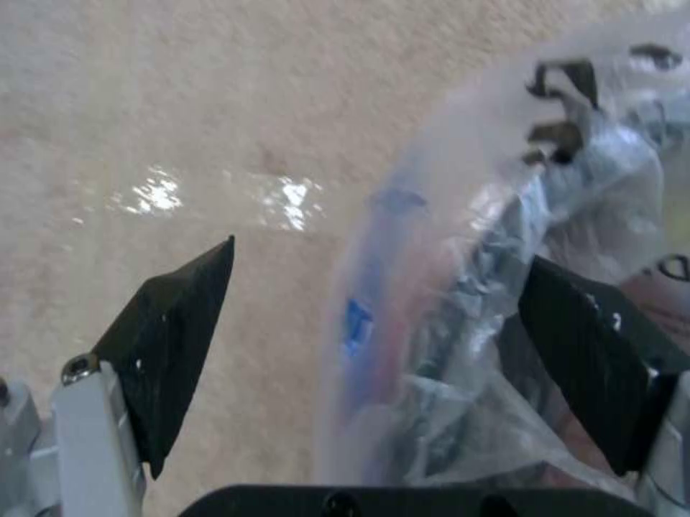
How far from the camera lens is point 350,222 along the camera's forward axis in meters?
0.384

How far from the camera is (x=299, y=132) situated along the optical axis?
39.3 centimetres

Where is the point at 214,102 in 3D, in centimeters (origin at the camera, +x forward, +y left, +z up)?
(40.1, 14.7, 13.4)

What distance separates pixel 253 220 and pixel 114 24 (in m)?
0.247

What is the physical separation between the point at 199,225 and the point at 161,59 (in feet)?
0.510

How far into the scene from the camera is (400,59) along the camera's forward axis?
15.05 inches

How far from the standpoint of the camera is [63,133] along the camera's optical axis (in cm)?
40.3

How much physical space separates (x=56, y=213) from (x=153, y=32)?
0.190 metres

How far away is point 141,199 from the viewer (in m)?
0.394

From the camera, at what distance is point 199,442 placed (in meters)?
0.365

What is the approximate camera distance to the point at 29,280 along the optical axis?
38.3cm

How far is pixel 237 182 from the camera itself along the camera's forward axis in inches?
15.50

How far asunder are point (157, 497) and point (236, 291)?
6.92 inches

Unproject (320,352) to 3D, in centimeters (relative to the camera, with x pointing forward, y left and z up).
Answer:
(37.2, 2.5, -7.4)

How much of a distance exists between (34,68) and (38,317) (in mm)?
219

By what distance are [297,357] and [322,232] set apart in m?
0.104

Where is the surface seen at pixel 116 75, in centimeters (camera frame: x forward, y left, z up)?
(40.8, 26.4, 16.0)

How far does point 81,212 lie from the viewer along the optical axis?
393 mm
